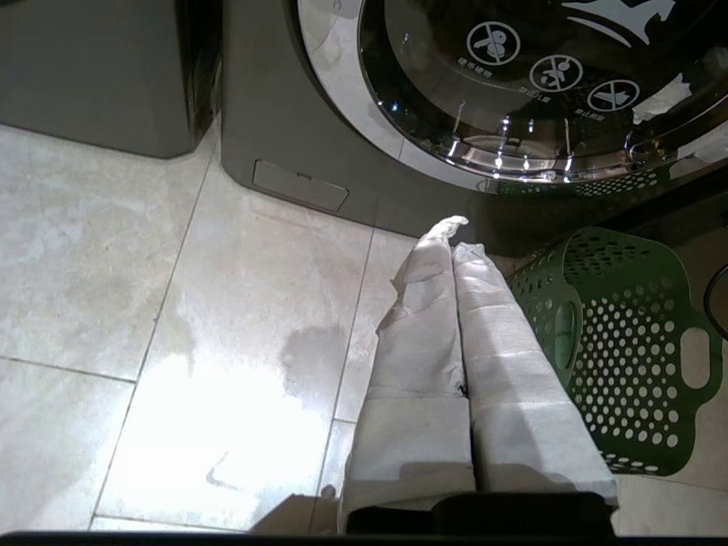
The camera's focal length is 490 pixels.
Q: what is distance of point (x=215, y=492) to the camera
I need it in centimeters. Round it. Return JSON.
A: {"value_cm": 85}
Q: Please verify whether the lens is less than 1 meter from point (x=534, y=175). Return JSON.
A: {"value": true}
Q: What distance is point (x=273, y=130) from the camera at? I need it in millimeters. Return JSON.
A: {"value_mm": 748}
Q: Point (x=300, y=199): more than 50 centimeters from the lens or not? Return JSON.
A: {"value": true}
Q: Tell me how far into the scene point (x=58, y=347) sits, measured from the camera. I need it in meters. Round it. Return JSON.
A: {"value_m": 0.84}
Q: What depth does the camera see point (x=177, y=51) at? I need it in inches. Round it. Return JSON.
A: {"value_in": 26}
